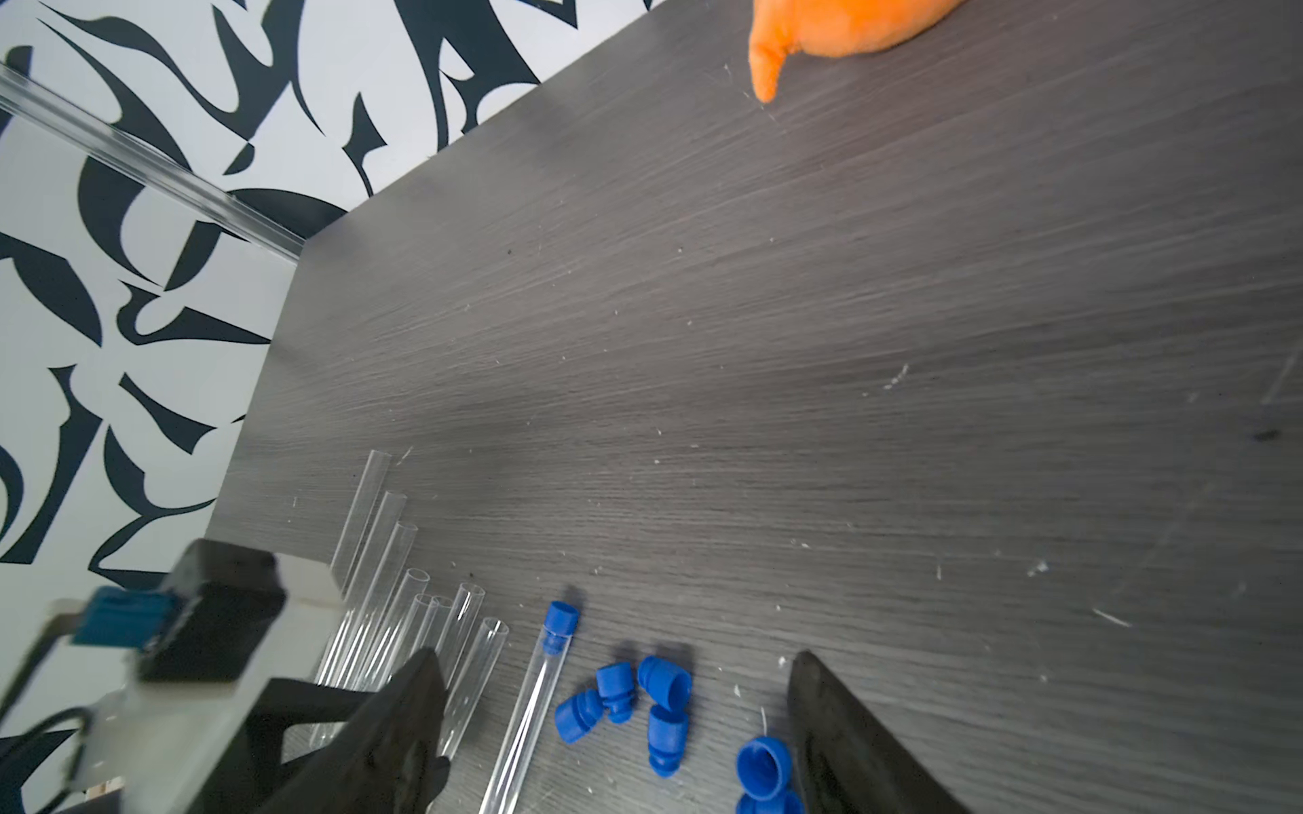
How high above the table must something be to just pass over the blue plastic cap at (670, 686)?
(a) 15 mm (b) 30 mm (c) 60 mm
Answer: (a) 15 mm
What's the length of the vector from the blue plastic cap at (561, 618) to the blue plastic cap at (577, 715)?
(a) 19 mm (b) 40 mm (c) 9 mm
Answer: (b) 40 mm
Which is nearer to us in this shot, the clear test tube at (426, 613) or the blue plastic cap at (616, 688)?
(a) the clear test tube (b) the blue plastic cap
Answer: (b) the blue plastic cap
